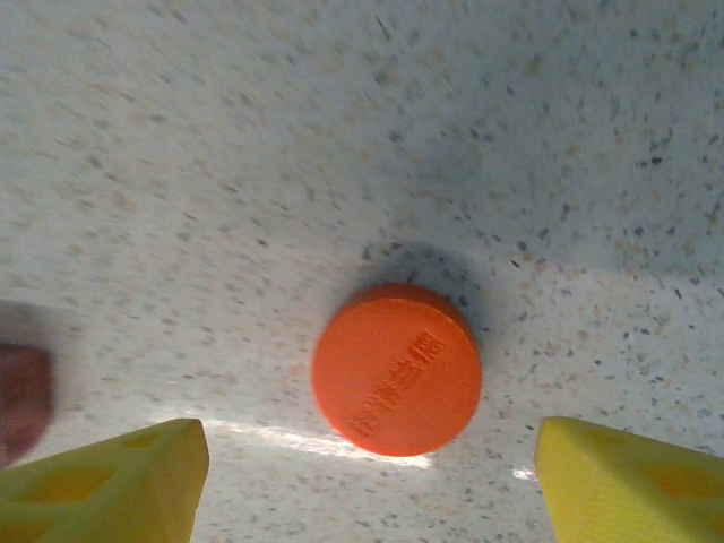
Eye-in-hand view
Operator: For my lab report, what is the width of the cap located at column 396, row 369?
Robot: about 5.0 cm
